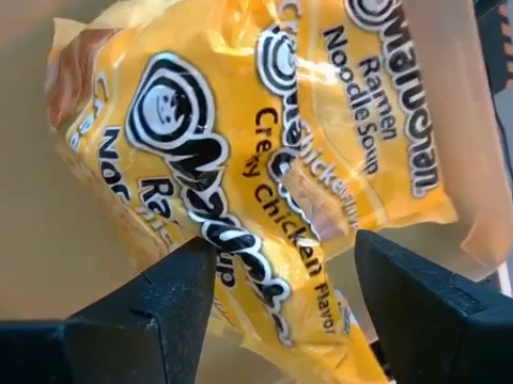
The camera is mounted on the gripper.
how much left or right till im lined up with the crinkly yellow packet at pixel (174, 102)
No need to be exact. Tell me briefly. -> Just about 3 centimetres to the left.
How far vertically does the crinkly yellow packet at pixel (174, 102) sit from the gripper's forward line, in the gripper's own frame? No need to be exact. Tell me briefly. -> Should be 5 centimetres up.
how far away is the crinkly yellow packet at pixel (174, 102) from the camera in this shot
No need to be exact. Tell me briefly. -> Close to 9 centimetres.
